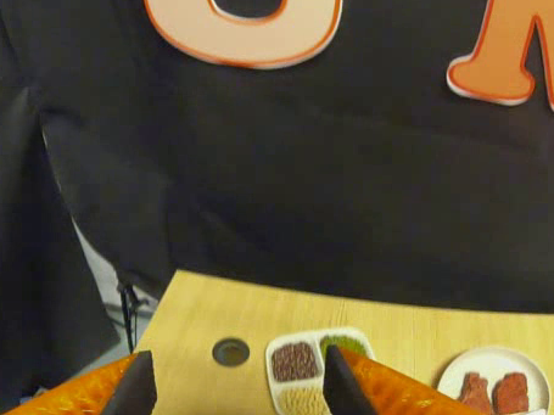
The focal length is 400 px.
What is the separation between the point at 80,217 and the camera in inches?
32.81

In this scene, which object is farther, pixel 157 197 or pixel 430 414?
pixel 157 197

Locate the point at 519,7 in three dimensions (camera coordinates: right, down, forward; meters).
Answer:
(0.296, -0.261, 0.336)

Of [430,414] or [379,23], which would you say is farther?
[379,23]

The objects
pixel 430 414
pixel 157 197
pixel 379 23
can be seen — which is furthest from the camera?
pixel 157 197

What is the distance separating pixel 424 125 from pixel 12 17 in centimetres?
71.8

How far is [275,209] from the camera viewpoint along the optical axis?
0.679m

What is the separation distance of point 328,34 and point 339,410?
45.9 centimetres

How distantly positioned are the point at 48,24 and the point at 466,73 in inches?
26.11

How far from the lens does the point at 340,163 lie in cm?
57.2

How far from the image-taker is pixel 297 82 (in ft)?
1.648

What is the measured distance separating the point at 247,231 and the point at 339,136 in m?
0.299

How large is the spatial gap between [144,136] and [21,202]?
0.304 m

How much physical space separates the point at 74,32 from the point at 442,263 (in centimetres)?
78.3

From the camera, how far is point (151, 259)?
93.2cm

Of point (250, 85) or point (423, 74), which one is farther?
point (250, 85)

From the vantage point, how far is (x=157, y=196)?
2.568ft

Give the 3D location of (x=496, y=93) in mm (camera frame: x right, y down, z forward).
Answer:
(284, -162, 422)

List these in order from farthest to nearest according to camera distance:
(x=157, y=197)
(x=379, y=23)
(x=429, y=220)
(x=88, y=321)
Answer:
(x=88, y=321) → (x=157, y=197) → (x=429, y=220) → (x=379, y=23)

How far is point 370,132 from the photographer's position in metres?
0.520

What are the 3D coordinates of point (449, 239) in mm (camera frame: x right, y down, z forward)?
(288, 60, 601)

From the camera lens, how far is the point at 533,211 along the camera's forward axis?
515 mm

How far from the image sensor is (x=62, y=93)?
0.627 meters
